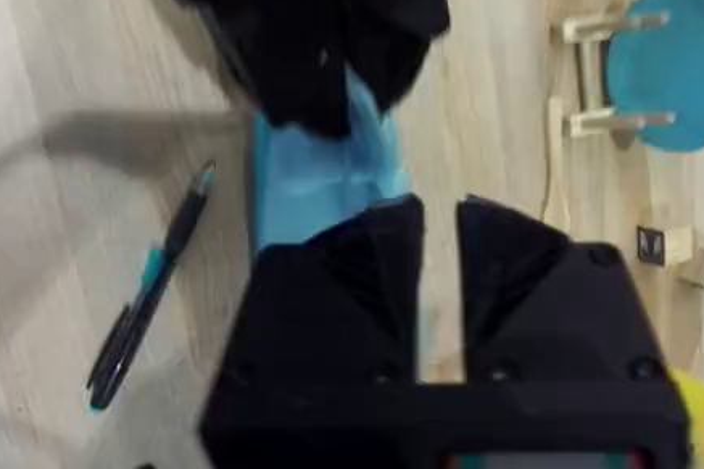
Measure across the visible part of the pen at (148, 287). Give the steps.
True span ≈ 14.7 cm
Endpoints: (90, 409), (209, 162)
Span in pixels = √((209 − 90)² + (409 − 162)²) = 274 px
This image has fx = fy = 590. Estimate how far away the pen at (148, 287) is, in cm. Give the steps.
Depth = focal length × true span ÷ span in pixels = 590 × 14.7 ÷ 274 = 31.7 cm
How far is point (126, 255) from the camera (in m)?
0.328
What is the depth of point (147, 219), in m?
0.330
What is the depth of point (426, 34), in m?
0.245
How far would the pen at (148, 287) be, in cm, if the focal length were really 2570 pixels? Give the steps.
Depth = focal length × true span ÷ span in pixels = 2570 × 14.7 ÷ 274 = 137.9 cm
